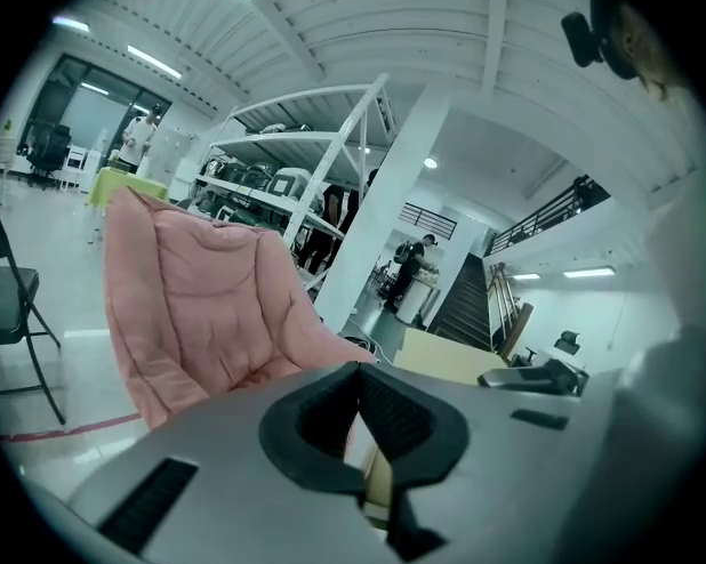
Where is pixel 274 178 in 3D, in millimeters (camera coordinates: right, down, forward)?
(-541, -709, 1021)

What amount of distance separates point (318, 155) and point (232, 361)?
1.300 metres

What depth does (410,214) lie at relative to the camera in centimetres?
619.9

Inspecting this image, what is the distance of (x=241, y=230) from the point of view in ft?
1.731

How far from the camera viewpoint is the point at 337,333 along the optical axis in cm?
141.6

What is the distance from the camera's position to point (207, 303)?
0.413 meters

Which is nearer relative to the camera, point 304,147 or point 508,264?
point 304,147

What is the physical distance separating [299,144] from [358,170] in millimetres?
447

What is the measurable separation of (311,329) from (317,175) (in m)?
0.716

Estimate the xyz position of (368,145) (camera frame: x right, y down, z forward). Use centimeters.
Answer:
(13.4, -122.4, 129.5)

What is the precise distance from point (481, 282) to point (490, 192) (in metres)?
3.305

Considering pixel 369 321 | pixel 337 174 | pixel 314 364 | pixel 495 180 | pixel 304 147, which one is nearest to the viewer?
pixel 314 364

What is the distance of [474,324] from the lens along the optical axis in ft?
10.150

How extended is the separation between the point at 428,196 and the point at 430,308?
197.70 inches

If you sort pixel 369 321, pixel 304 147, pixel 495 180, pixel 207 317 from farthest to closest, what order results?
1. pixel 495 180
2. pixel 369 321
3. pixel 304 147
4. pixel 207 317

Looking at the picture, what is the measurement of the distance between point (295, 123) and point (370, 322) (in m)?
2.470

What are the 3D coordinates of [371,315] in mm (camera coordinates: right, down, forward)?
(285, 514, 2579)

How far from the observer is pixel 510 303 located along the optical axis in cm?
286.5

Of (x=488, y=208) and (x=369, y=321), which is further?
(x=488, y=208)

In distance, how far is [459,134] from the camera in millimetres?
3461

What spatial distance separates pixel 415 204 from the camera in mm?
6102

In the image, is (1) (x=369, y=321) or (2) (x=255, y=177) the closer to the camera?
(2) (x=255, y=177)

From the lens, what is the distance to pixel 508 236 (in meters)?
4.163
